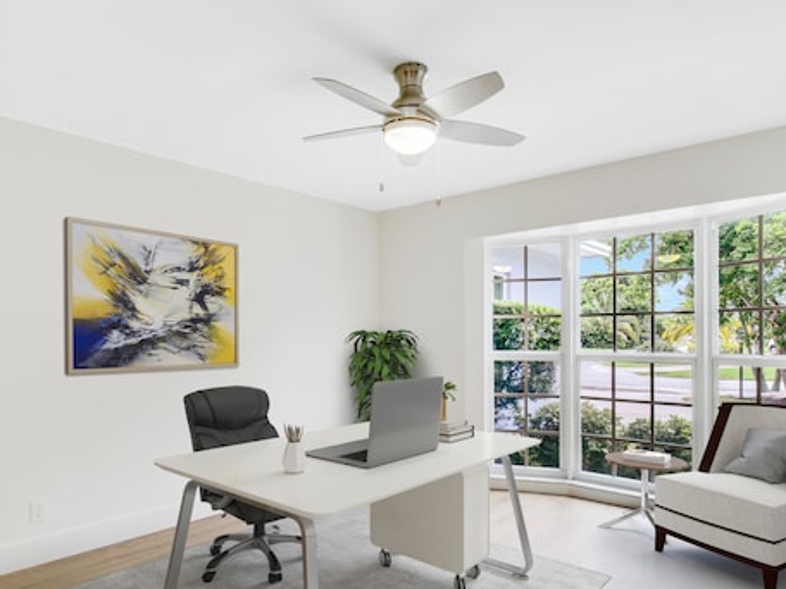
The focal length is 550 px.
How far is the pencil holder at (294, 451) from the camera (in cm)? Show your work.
Edges: (293, 424), (293, 473)
Actual size ~ 20.0 cm
Apparent size = 473 - 424 = 49 px
Distance = focal length * actual size / apparent size = 550 * 20.0 / 49 = 224.5 cm
